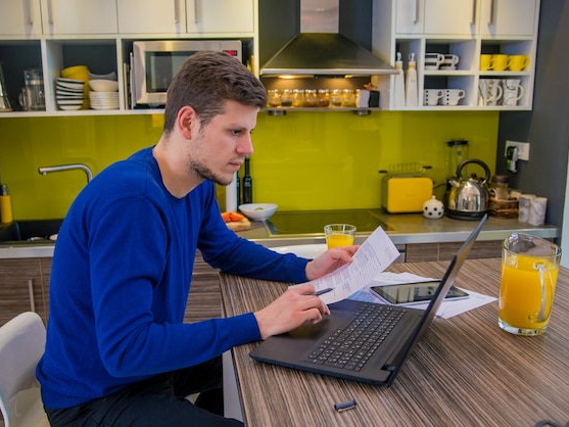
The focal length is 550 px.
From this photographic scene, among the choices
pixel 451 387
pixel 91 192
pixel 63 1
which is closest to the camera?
pixel 451 387

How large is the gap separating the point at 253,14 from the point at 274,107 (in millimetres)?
465

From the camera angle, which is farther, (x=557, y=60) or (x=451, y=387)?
(x=557, y=60)

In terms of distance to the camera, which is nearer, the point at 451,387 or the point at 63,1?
the point at 451,387

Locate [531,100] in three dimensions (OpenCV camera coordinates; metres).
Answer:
(1.29, -0.59, 2.88)

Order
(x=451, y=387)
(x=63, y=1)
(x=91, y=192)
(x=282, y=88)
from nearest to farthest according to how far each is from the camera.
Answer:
1. (x=451, y=387)
2. (x=91, y=192)
3. (x=63, y=1)
4. (x=282, y=88)

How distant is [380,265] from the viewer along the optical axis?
51.9 inches

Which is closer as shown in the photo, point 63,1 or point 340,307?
point 340,307

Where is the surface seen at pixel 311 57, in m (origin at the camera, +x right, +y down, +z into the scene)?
(0.13, -0.75, 2.62)

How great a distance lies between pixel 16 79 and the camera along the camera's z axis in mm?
2817

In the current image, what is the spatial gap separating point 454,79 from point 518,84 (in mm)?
333

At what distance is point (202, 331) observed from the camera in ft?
3.74

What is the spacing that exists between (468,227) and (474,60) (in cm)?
85

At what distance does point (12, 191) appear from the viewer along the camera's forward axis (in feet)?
9.71

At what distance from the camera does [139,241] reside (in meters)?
1.13

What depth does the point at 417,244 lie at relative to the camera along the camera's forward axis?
8.63 feet

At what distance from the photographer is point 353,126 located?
316 centimetres

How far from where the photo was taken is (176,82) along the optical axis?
51.5 inches

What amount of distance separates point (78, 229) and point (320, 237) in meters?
1.52

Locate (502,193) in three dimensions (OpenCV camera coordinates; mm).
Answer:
(1172, -107, 2959)

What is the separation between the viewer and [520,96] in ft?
9.54

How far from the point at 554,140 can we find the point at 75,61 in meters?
2.48

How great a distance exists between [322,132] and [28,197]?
5.52 feet
